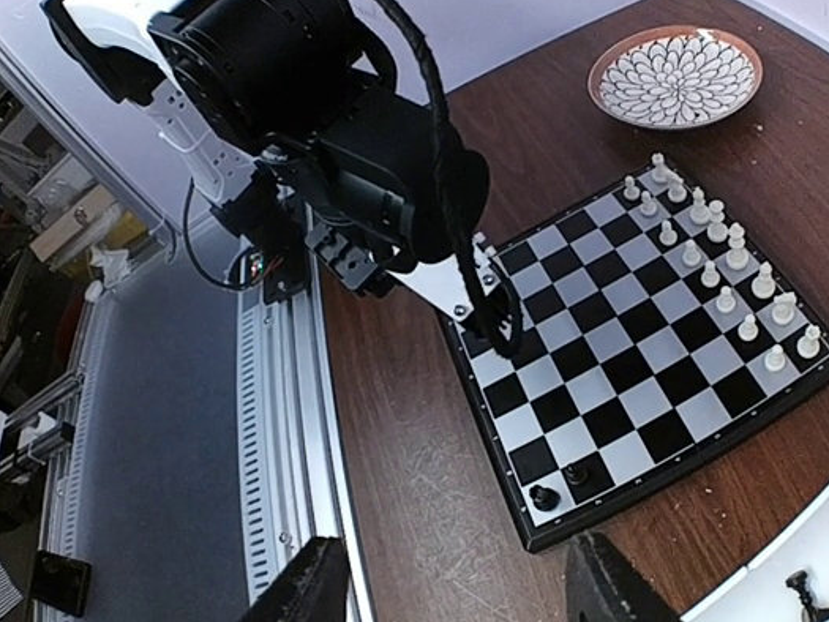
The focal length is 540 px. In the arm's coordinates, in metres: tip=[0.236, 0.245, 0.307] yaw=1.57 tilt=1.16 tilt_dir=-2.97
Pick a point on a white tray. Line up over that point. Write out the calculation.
White tray: at (750, 616)
Where the gripper would land: (621, 620)
Offset right in the picture ≈ 0.087 m
Offset up in the picture ≈ -0.016 m
Picture right, in the arm's axes = (cos(yaw), sin(yaw)) = (cos(1.57), sin(1.57)) = (0.001, 1.000)
Picture up, in the arm's axes = (-sin(yaw), cos(yaw)) = (-1.000, 0.001)
Move = offset right × picture right + offset up × picture up = 0.087 × (0.001, 1.000) + (-0.016) × (-1.000, 0.001) = (0.016, 0.087) m
Target = tip + move = (0.236, 0.245) + (0.016, 0.087) = (0.252, 0.332) m
Length of the move = √(0.016² + 0.087²) = 0.088 m
Already lined up (within 0.02 m)? 0.088 ≥ 0.02, so no
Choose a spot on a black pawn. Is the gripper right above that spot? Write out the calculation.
Black pawn: at (543, 498)
Where the gripper would land: (621, 620)
Offset right in the picture ≈ -0.042 m
Offset up in the picture ≈ 0.094 m
Picture right, in the arm's axes = (cos(yaw), sin(yaw)) = (cos(1.57), sin(1.57)) = (0.001, 1.000)
Picture up, in the arm's axes = (-sin(yaw), cos(yaw)) = (-1.000, 0.001)
Move = offset right × picture right + offset up × picture up = -0.042 × (0.001, 1.000) + 0.094 × (-1.000, 0.001) = (-0.094, -0.042) m
Target = tip + move = (0.236, 0.245) + (-0.094, -0.042) = (0.142, 0.203) m
Length of the move = √((-0.094)² + (-0.042)²) = 0.103 m
Lined up (within 0.02 m)? 0.103 ≥ 0.02, so no
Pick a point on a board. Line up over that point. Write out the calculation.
Board: at (632, 384)
Where the gripper would land: (621, 620)
Offset right in the picture ≈ 0.035 m
Offset up in the picture ≈ 0.171 m
Picture right, in the arm's axes = (cos(yaw), sin(yaw)) = (cos(1.57), sin(1.57)) = (0.001, 1.000)
Picture up, in the arm's axes = (-sin(yaw), cos(yaw)) = (-1.000, 0.001)
Move = offset right × picture right + offset up × picture up = 0.035 × (0.001, 1.000) + 0.171 × (-1.000, 0.001) = (-0.171, 0.035) m
Target = tip + move = (0.236, 0.245) + (-0.171, 0.035) = (0.065, 0.280) m
Length of the move = √((-0.171)² + 0.035²) = 0.175 m
Already lined up (within 0.02 m)? 0.175 ≥ 0.02, so no
